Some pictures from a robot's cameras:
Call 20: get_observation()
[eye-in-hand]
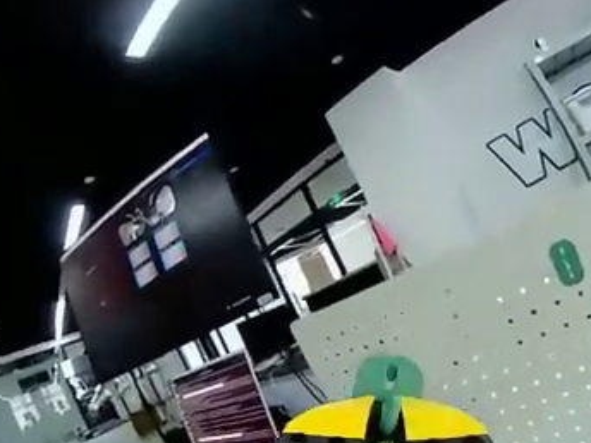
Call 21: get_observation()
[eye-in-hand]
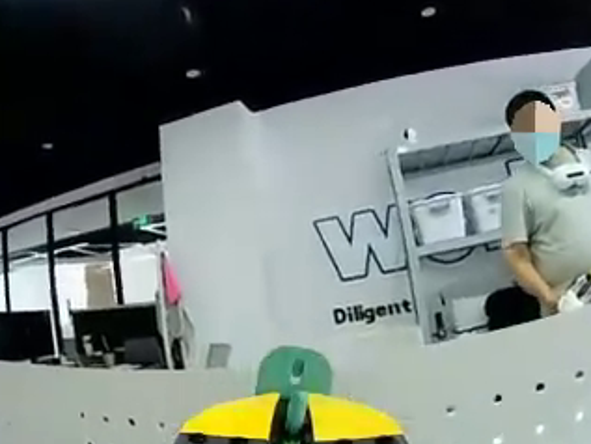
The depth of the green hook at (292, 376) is 0.12 metres.
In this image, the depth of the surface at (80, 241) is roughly 3.95 metres.
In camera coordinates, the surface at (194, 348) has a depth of 2.63 metres.
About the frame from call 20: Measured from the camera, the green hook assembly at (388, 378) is 0.12 metres away.
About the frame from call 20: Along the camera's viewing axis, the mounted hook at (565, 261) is 0.25 metres out.
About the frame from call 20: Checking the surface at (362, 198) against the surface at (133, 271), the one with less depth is the surface at (133, 271).
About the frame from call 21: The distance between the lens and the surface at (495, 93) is 2.59 metres.
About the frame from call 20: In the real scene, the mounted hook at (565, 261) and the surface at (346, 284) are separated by 3.40 metres, point to point.
